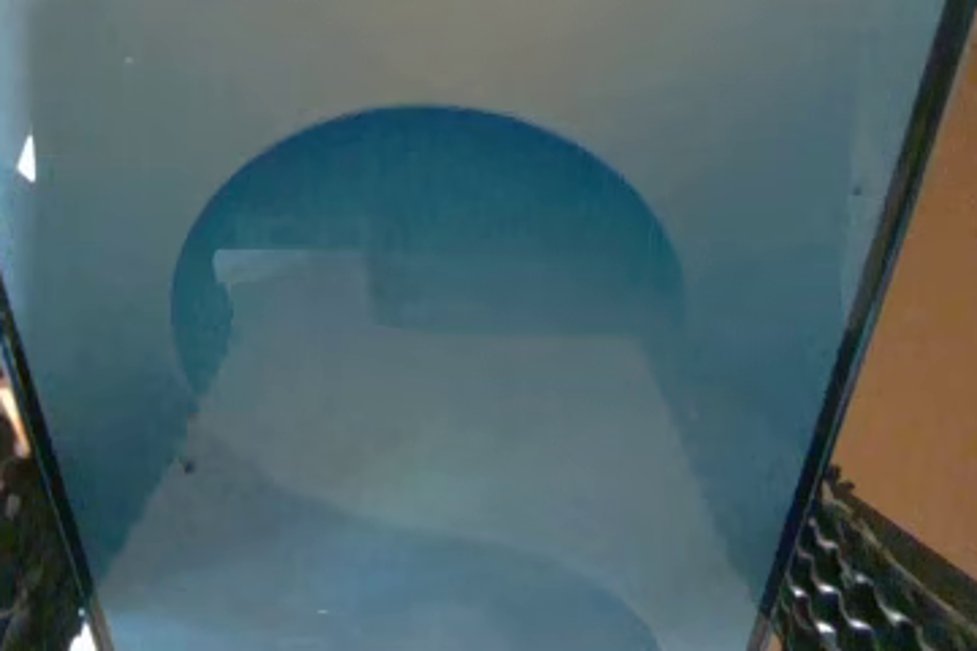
measured fingertip distance to the phone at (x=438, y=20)	58 mm
